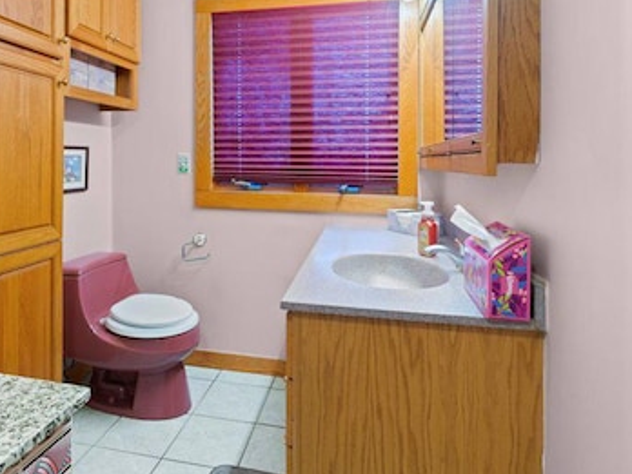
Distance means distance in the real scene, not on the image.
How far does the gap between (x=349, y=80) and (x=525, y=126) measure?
1.47 m

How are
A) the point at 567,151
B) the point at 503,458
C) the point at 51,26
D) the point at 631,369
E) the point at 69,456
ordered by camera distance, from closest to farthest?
the point at 69,456 → the point at 631,369 → the point at 567,151 → the point at 503,458 → the point at 51,26

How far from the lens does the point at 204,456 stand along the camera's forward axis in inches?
71.8

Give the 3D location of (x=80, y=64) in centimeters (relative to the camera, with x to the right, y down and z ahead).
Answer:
(-115, -84, 192)

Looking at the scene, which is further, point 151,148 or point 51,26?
point 151,148

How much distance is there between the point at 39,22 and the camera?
4.61 feet

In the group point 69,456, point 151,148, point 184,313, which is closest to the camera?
point 69,456

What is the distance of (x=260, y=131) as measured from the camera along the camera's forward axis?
242cm

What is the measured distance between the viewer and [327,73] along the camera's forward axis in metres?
2.34

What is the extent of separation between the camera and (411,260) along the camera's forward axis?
5.62 ft

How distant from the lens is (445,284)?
1.37 meters

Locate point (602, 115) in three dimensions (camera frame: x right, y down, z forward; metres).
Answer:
(0.49, -0.22, 0.81)

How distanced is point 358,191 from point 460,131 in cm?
104

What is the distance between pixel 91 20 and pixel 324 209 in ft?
4.91

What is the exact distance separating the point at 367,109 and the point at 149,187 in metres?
1.34

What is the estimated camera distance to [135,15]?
87.7 inches

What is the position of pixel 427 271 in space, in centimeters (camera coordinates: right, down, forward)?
(37, 10, 162)

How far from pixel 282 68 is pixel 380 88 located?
1.81 feet

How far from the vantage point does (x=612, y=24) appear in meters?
0.76

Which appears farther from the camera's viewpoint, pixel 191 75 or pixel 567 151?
pixel 191 75

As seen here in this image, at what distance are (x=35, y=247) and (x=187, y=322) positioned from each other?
0.75 meters

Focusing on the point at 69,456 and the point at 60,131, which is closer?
the point at 69,456

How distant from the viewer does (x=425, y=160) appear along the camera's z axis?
195 cm
